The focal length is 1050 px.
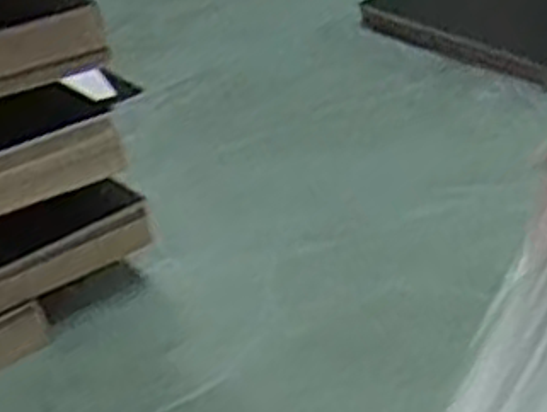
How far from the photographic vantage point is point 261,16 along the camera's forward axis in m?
1.161

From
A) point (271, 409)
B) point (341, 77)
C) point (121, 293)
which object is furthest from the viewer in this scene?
point (341, 77)

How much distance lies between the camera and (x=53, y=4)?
0.620m

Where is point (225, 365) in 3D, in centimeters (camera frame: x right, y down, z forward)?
(-2.9, 9.8, 64.8)

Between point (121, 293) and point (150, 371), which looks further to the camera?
point (121, 293)

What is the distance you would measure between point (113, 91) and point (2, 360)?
1.367 ft

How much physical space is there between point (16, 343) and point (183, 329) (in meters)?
0.105

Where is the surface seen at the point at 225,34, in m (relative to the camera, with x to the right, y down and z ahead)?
(-0.052, -0.186, 1.146)

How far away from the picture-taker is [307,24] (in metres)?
1.126

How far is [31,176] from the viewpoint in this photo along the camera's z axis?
0.645m

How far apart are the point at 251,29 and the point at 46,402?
60.4cm

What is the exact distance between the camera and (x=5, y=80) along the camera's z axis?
61.2 cm

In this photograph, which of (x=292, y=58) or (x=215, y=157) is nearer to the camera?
(x=215, y=157)

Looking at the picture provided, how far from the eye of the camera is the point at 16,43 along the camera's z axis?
60.4 cm

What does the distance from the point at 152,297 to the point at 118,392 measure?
98 mm

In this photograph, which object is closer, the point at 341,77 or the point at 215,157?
the point at 215,157

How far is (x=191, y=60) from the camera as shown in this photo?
112.3 cm

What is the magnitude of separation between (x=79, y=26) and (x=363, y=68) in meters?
0.475

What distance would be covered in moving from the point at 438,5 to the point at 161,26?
32.2 centimetres

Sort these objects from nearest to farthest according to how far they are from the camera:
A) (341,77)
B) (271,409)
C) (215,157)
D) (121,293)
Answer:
(271,409) → (121,293) → (215,157) → (341,77)

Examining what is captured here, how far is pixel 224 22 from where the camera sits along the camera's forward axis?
117.2 cm

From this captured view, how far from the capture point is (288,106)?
3.300 feet

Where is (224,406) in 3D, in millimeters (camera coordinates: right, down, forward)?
(-29, 118, 621)
